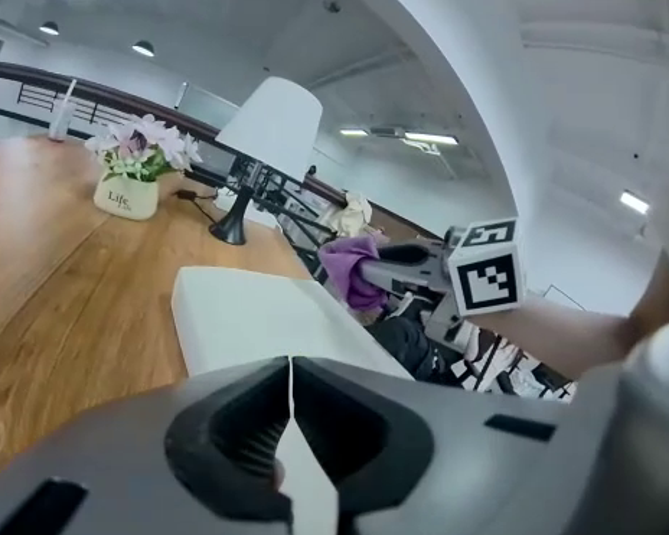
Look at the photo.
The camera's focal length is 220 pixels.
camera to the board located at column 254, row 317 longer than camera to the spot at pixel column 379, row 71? no
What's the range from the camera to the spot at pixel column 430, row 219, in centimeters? 465.8 centimeters
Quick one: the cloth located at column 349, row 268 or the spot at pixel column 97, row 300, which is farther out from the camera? the cloth located at column 349, row 268
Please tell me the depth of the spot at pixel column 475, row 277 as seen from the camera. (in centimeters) 19.3 centimeters
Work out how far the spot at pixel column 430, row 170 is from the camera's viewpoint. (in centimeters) 472.0 centimeters
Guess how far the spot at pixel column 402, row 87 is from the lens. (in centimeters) 292.5 centimeters
